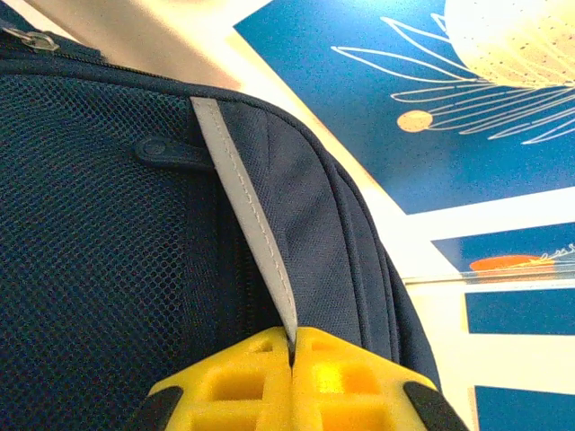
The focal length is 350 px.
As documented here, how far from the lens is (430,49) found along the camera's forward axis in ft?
0.957

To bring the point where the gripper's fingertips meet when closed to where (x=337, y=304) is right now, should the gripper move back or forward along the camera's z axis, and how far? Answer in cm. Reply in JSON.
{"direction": "forward", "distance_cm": 2.7}

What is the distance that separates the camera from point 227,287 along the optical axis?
0.114 meters

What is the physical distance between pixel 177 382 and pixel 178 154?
87mm

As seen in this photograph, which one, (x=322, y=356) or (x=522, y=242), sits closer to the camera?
(x=322, y=356)

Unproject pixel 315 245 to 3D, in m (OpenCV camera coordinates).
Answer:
(0.010, 0.011, 0.127)

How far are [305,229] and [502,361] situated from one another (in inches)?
33.73

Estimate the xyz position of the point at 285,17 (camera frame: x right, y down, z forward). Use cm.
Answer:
(-0.2, -15.7, 27.8)

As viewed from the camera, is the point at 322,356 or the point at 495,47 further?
the point at 495,47

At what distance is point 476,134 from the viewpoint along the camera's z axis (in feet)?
1.257

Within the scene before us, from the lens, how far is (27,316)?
9.8cm

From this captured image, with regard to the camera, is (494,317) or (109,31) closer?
(109,31)

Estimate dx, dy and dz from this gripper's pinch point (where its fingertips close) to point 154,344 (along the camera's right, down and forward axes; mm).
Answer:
(-41, 4, 11)

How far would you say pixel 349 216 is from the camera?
0.146 m

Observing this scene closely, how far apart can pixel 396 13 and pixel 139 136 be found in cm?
22.8

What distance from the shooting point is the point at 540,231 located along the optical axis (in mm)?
594

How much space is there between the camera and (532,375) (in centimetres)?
73.4

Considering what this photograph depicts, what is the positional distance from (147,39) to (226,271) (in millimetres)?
280

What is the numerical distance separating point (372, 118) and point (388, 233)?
0.333m

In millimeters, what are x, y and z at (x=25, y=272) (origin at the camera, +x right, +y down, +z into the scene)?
(-77, 17, 102)

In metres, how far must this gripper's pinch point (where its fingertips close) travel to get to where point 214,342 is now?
0.027

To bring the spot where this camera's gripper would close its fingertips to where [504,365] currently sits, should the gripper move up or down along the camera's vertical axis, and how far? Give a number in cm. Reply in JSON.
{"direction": "down", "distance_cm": 29.7}

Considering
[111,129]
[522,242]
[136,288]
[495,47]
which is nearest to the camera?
[136,288]

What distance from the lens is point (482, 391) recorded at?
771 mm

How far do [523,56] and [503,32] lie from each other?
3.4cm

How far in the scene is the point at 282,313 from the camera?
3.37 inches

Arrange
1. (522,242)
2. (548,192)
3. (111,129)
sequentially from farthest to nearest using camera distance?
(522,242) → (548,192) → (111,129)
